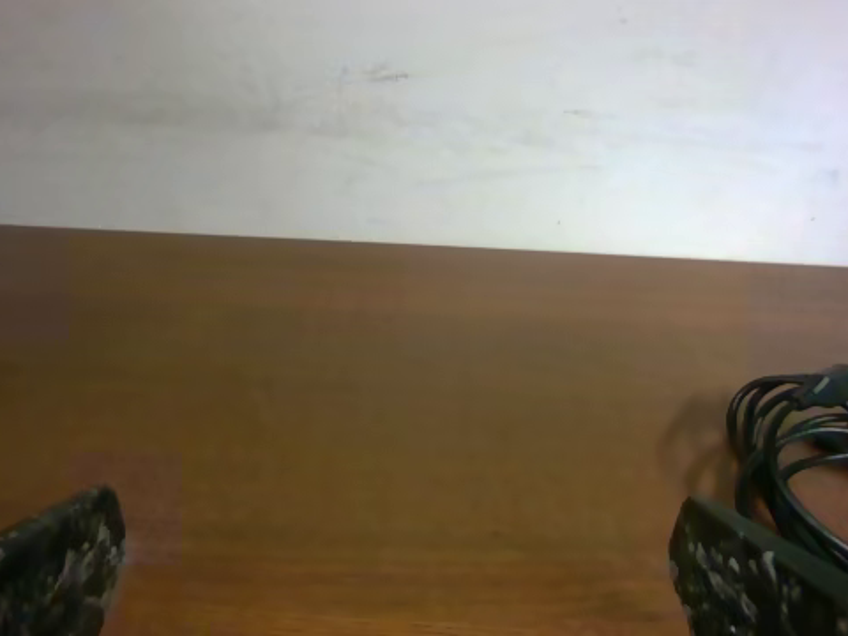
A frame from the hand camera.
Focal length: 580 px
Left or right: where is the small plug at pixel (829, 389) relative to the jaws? right
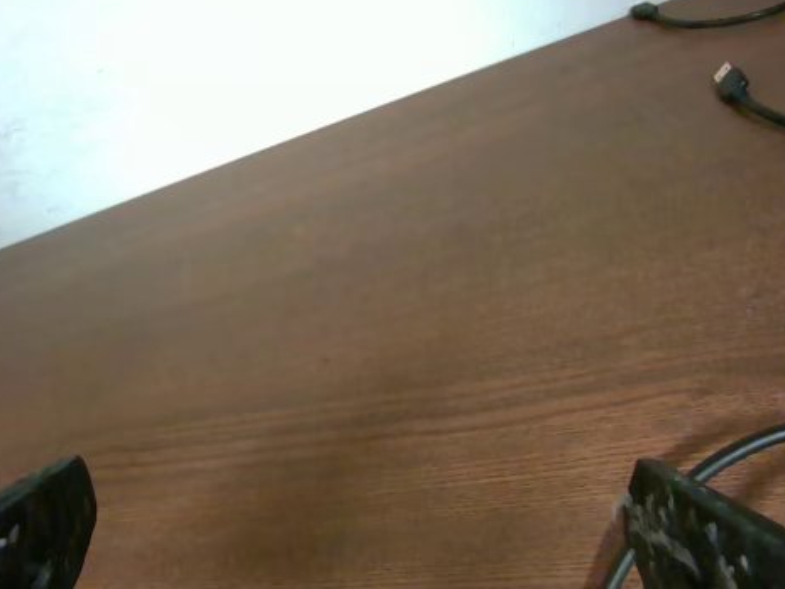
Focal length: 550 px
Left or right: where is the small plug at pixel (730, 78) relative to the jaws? right
